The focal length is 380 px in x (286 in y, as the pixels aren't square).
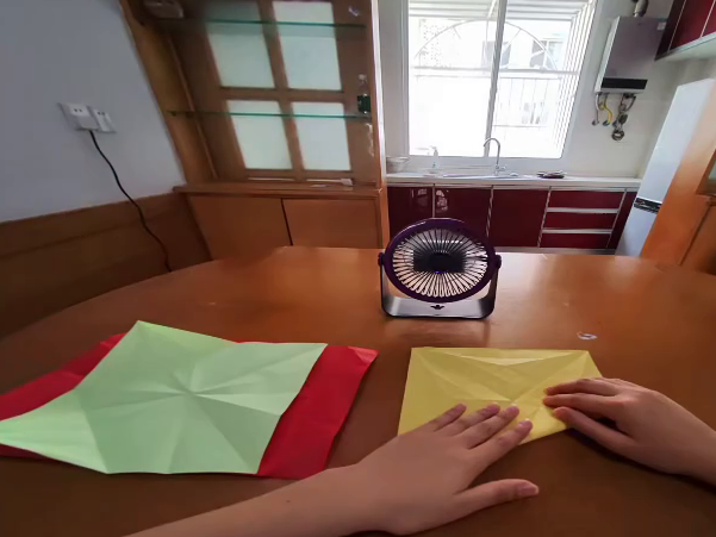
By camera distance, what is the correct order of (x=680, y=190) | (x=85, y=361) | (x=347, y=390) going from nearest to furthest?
(x=347, y=390), (x=85, y=361), (x=680, y=190)

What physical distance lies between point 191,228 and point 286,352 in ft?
5.367

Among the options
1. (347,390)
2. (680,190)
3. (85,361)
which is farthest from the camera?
(680,190)

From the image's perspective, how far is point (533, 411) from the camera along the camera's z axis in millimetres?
301

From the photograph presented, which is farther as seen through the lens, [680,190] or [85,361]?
[680,190]

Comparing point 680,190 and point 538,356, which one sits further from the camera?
point 680,190

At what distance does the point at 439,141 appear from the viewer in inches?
136.77

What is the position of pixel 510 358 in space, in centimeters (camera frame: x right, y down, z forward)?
(17.1, 13.4, 39.3)

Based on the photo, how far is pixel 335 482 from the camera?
211mm

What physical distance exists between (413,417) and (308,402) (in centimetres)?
9.8

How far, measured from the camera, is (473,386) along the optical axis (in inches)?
13.73

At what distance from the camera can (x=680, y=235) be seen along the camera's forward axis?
1610mm

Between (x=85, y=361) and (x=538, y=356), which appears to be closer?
(x=538, y=356)

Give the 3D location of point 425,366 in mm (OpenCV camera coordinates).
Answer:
(72, 140, 392)

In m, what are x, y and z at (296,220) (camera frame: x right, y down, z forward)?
(-0.254, -0.268, 1.864)

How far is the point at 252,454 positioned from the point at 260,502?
88mm

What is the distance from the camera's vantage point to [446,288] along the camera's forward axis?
20.26 inches

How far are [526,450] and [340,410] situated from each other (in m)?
0.165

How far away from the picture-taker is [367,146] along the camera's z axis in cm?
184.3

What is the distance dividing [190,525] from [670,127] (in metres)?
3.193

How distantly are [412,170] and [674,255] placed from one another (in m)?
2.284

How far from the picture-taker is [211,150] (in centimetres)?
207.8

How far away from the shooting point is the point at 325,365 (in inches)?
16.09
